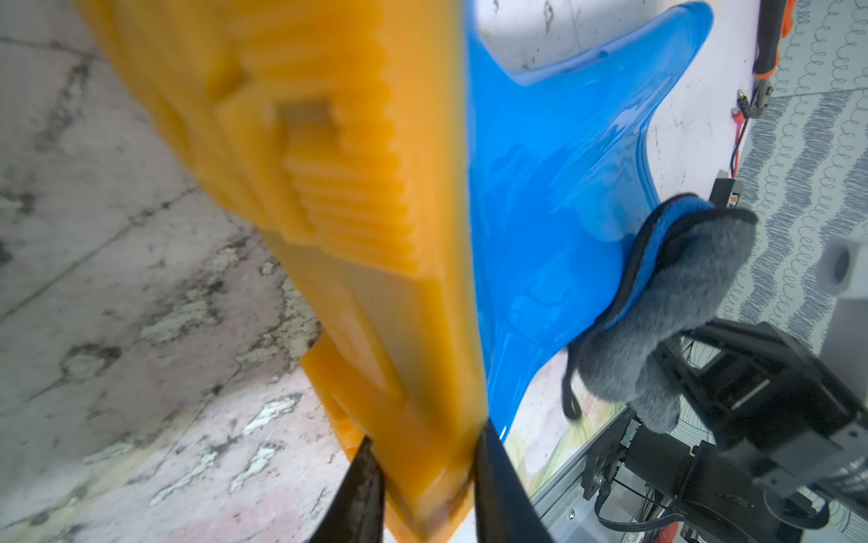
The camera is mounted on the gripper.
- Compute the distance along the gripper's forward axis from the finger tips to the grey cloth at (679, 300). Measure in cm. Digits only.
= 9.6
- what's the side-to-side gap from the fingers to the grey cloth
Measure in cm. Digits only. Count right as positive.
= +15.6
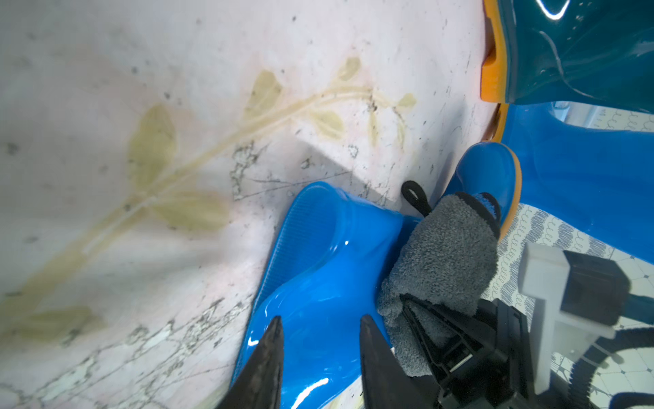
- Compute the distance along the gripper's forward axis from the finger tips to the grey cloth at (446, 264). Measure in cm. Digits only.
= 7.6
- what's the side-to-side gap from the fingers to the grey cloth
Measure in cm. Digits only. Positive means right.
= +9.7
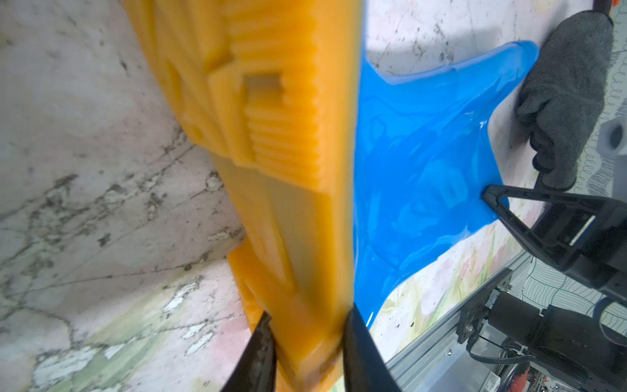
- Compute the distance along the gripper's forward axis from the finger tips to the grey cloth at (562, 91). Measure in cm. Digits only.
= 18.7
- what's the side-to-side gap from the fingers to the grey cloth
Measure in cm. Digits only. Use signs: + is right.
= +26.8
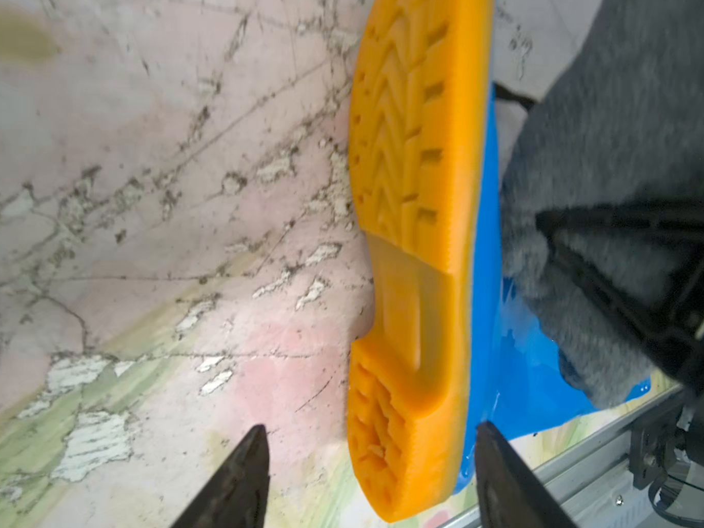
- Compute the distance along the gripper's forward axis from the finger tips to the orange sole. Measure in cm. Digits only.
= 6.2
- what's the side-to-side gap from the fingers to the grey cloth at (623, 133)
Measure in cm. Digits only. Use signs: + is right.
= +8.9
